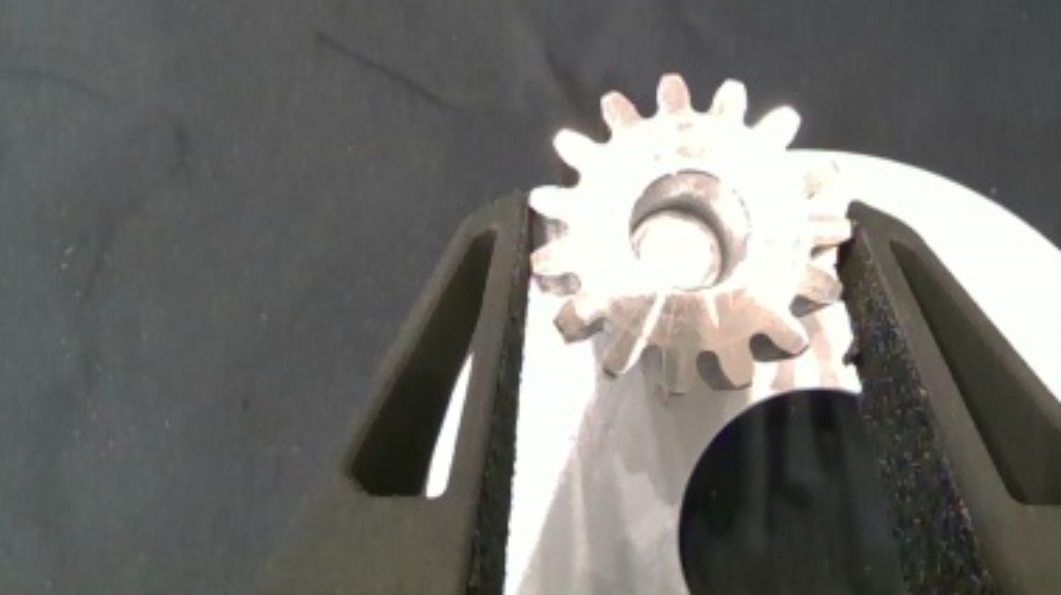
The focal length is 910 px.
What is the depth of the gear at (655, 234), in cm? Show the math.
True size ≈ 3.7 cm
Edges: (550, 239), (850, 227)
Apparent size = √((850 − 550)² + (239 − 227)²) = 300 px
Distance = focal length × true size ÷ apparent size = 910 × 3.7 ÷ 300 = 11.2 cm
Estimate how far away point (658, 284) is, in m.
0.111
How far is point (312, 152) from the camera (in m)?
0.172
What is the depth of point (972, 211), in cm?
17.5
